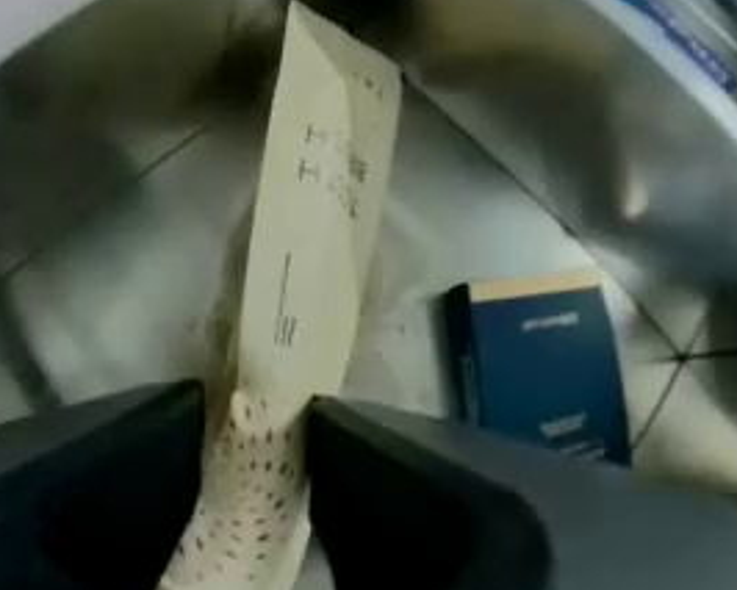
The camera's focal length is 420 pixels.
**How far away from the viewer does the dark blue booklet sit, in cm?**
12.7

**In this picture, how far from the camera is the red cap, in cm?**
Not visible

